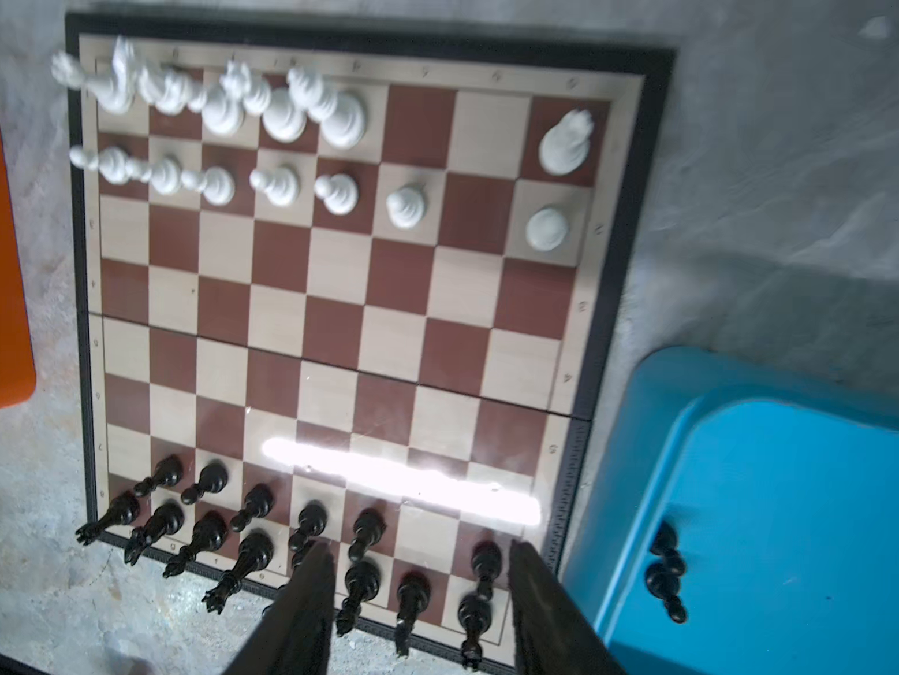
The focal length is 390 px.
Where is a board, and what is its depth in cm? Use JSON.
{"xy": [329, 282], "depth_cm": 19.3}
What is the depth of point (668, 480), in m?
0.134
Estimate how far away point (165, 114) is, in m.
0.195
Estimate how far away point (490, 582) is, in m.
0.184
